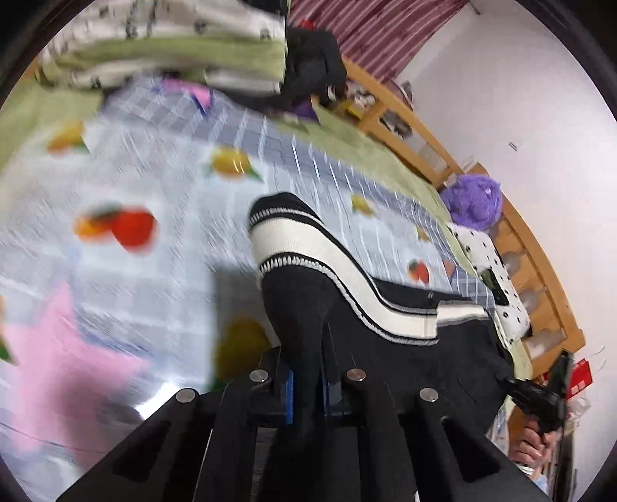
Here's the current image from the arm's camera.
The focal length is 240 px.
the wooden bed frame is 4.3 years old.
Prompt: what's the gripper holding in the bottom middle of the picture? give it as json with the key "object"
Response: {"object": "black cloth with white stripes"}

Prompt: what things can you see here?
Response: there's a bed with a printed cover, a wooden bed frame, folded fabric, a fuzzy purple thing, a striped dark cloth, a curtain, a gripper and someone's hand.

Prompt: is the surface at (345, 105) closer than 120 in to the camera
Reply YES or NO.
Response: YES

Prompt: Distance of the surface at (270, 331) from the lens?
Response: Approximately 7.8 in

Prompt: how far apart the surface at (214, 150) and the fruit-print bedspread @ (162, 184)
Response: Approximately 3.9 in

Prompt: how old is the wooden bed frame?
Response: the wooden bed frame is 4.3 years old.

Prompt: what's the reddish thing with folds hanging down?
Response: a curtain

